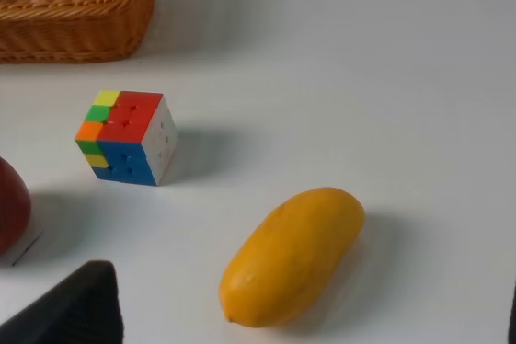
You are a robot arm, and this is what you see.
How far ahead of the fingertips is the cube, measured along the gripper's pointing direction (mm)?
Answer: 302 millimetres
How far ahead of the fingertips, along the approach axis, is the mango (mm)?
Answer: 184 millimetres
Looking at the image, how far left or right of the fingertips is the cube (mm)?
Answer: Left: 123 millimetres
